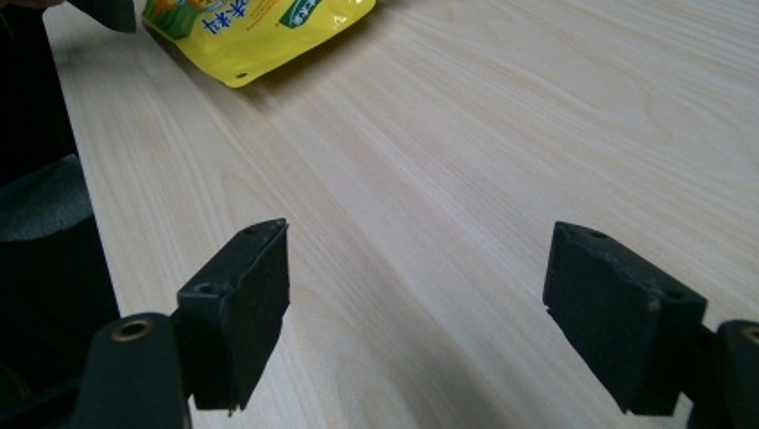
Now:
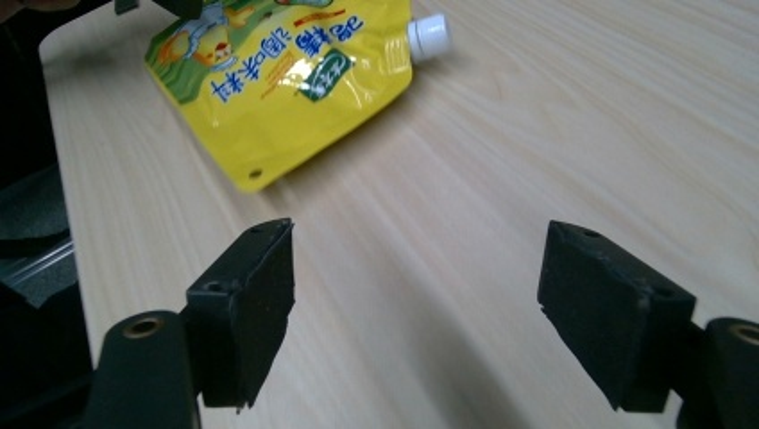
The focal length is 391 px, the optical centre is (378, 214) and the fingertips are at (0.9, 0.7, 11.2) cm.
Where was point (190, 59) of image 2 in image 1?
[183, 5]
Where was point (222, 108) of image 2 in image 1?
[213, 38]
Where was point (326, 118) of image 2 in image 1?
[302, 37]
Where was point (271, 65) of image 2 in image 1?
[255, 4]
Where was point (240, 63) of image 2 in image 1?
[228, 5]
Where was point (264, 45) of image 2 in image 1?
out of view
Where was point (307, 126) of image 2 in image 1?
[285, 43]
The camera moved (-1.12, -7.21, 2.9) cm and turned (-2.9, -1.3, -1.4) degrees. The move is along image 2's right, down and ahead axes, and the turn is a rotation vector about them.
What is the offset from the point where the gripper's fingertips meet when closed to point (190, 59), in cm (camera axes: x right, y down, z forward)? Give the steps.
In image 1: (183, 5)
Lens distortion: small
Corrected for the turn = (183, 5) rotated by (2.9, 1.3, 1.4) degrees = (194, -23)
Shift in y = -23 - 59 = -82 px
Pixels from centre = -23 - 214 = -237 px
Depth = (focal length · move down - pixels from centre · move ahead) / shift = (391 · (-7.21) - (-237) · 2.9) / (-82) = (-2819.11 - (-687.3)) / (-82) = -2131.81 / (-82) = 26.0 cm
Right of the camera ≈ -12.7 cm
Down from the camera ≈ -10.4 cm
From the fingertips = (right, down, depth) - fingertips = (-12.7, -10.4, 26.0) - (0.9, 0.7, 11.2) = (-13.6, -11.1, 14.8) cm
Between the fingers? no
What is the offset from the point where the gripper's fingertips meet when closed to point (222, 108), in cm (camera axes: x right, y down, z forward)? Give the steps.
In image 1: (213, 38)
Lens distortion: small
Corrected for the turn = (213, 38) rotated by (2.9, 1.3, 1.4) degrees = (224, 11)
Shift in y = 11 - 108 = -97 px
Pixels from centre = 11 - 214 = -203 px
Depth = (focal length · move down - pixels from centre · move ahead) / shift = (391 · (-7.21) - (-203) · 2.9) / (-97) = (-2819.11 - (-588.7)) / (-97) = -2230.41 / (-97) = 23.0 cm
Right of the camera = (x - centre x) · depth / focal length = (222 - 378) · 23.0 / 391 = -9.2 cm
Down from the camera = (y - centre y) · depth / focal length = (108 - 214) · 23.0 / 391 = -6.2 cm
From the fingertips = (right, down, depth) - fingertips = (-9.2, -6.2, 23.0) - (0.9, 0.7, 11.2) = (-10.1, -6.9, 11.8) cm
Between the fingers? no
